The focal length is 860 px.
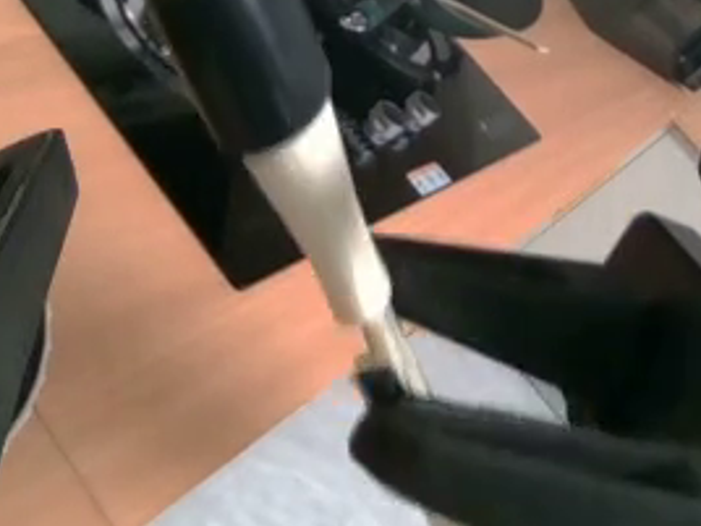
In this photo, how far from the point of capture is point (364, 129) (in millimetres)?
835

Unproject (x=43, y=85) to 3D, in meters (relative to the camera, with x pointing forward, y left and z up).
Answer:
(0.613, 0.228, 0.132)

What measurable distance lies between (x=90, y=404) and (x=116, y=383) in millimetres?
24

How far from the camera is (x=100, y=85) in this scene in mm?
658

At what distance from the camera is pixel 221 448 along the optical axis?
53.7 centimetres

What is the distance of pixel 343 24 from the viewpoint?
0.827 m

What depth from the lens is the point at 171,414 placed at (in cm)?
52.7

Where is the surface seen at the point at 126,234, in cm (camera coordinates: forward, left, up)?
(58.6, 15.6, 2.1)

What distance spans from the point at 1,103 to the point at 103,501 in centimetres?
28.3

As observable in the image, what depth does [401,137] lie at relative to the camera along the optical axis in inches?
34.36

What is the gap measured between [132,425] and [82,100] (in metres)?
0.266

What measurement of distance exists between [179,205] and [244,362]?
0.437 feet

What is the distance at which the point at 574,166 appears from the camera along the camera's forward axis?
112.6 centimetres

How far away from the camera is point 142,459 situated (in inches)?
19.44

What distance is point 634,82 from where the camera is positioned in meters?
1.532

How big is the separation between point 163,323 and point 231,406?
0.071 metres

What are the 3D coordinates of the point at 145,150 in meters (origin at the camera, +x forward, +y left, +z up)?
(0.651, 0.160, 0.088)
